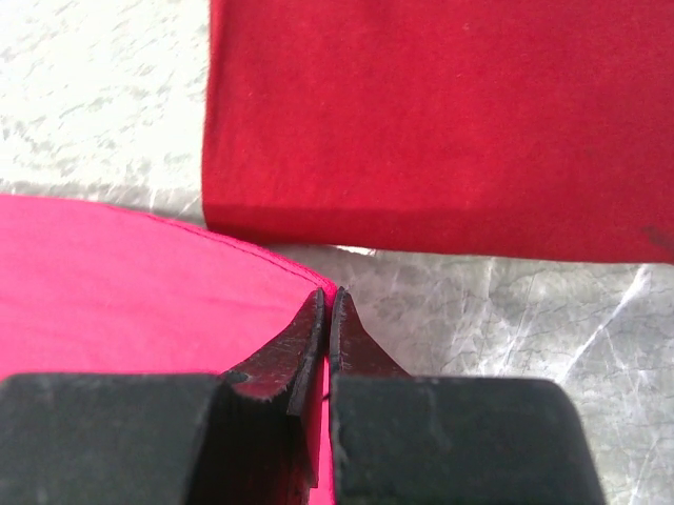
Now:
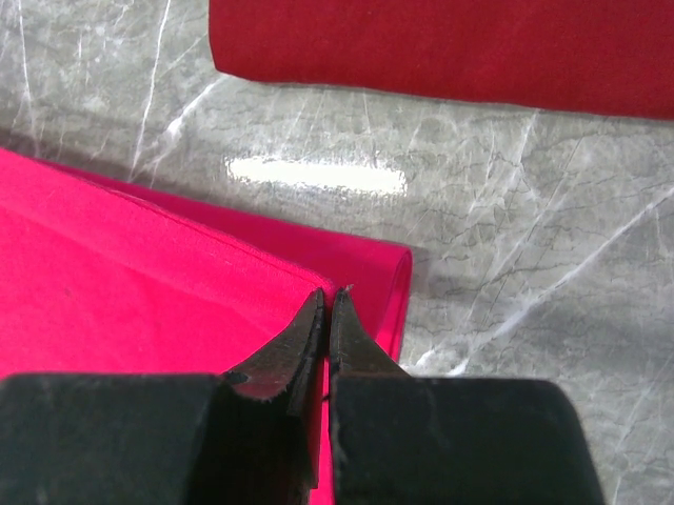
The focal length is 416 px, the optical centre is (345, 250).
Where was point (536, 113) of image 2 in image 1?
[494, 256]
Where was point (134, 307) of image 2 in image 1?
hidden
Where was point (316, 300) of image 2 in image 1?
on the gripper
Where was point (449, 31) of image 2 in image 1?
[413, 204]
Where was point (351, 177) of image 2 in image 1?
hidden
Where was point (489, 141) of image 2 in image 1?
[459, 281]
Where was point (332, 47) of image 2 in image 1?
[315, 219]
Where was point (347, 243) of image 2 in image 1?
hidden
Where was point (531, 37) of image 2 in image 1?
[480, 208]
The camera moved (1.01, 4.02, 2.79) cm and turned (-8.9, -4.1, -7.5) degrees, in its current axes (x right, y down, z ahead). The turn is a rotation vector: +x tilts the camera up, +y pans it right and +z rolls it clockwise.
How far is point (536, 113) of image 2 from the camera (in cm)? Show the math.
In image 1: (494, 256)
Lens distortion: small
Corrected for the turn = (494, 256) rotated by (8.9, 4.1, 7.5) degrees = (532, 213)
Disparity in y = 213 - 113 = 100 px
Pixels from centre = 213 - 250 = -37 px
Depth = (focal length × move down - pixels from centre × move ahead) / disparity = (416 × 4.02 - (-37) × 2.79) / 100 = (1672.32 - (-103.23)) / 100 = 1775.55 / 100 = 17.8 cm
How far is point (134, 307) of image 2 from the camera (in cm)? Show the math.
In image 1: hidden, so can't triangulate
Depth ≈ 28.0 cm
